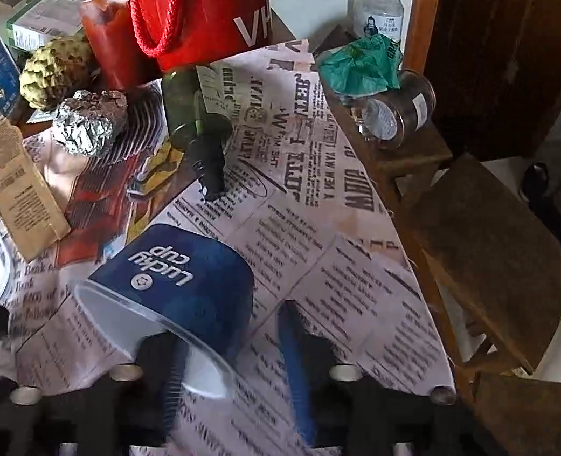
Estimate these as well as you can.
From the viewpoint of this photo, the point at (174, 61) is 232 millimetres away.
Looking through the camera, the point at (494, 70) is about 1119 millimetres away.
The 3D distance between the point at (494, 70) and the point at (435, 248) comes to 1212 millimetres.
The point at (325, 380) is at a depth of 81 millimetres.
